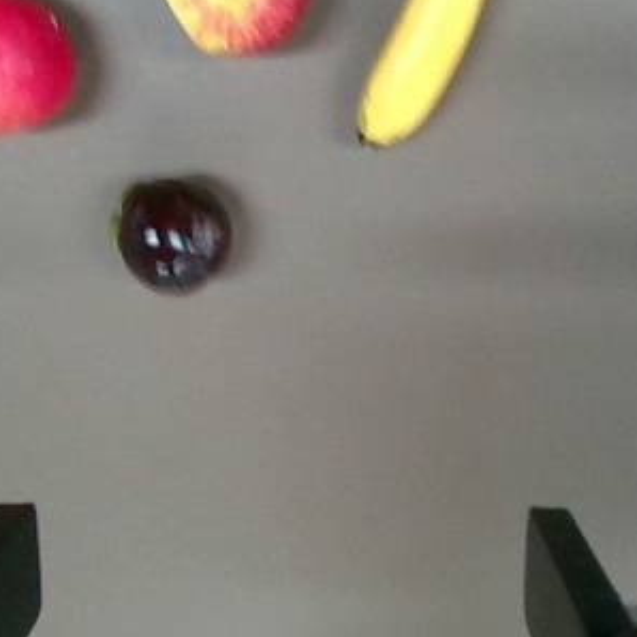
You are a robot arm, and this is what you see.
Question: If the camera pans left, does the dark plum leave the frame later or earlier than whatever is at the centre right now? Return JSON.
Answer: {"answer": "later"}

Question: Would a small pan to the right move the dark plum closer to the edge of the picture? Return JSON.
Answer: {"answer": "yes"}

